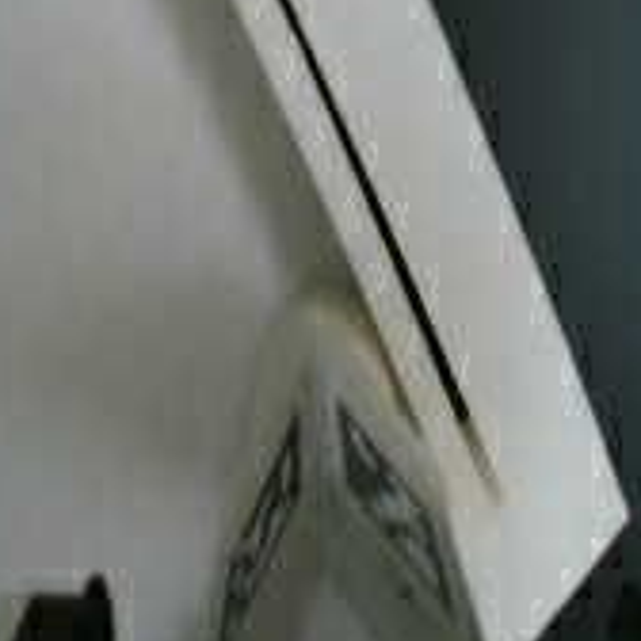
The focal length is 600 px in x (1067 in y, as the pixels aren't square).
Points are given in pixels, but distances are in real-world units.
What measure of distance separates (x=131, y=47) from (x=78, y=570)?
76 millimetres

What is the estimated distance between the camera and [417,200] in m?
0.119

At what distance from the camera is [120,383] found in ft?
0.491

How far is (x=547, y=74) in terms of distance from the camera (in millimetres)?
145

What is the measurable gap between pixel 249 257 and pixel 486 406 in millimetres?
59

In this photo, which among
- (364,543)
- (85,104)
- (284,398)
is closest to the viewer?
(364,543)

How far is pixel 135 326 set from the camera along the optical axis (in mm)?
148

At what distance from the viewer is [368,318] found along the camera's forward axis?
13.5cm

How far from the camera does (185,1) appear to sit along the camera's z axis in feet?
0.451

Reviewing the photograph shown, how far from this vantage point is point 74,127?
14.1cm

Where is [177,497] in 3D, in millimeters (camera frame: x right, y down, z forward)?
(-37, 26, 155)

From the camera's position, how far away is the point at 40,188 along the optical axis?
0.467 feet

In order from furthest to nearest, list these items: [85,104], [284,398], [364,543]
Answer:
[85,104], [284,398], [364,543]

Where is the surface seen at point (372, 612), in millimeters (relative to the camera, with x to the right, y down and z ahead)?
(5, 17, 63)

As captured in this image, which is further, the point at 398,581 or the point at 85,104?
the point at 85,104

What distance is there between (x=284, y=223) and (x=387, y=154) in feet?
0.117

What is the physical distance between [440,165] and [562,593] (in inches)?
2.39

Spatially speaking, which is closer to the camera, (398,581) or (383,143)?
(398,581)

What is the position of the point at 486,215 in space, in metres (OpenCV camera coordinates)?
(0.033, -0.012, 0.120)

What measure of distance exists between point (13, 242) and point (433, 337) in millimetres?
99

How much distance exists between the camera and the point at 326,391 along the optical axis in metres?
0.097

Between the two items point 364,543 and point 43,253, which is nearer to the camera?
point 364,543

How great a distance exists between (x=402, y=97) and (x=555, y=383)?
0.047 metres
